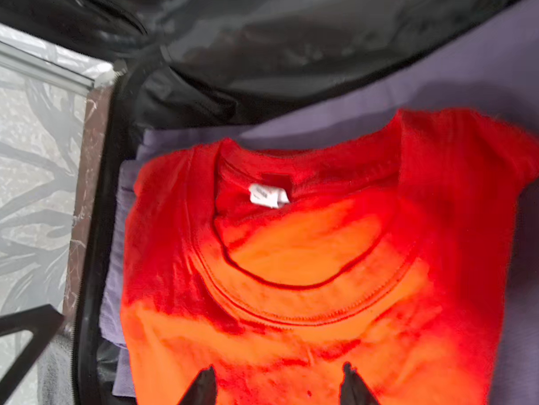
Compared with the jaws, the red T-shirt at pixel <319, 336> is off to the right.
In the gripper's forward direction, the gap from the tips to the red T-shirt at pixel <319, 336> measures 6.2 centimetres.
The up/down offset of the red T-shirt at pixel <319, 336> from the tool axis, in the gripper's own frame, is 4.9 centimetres down.
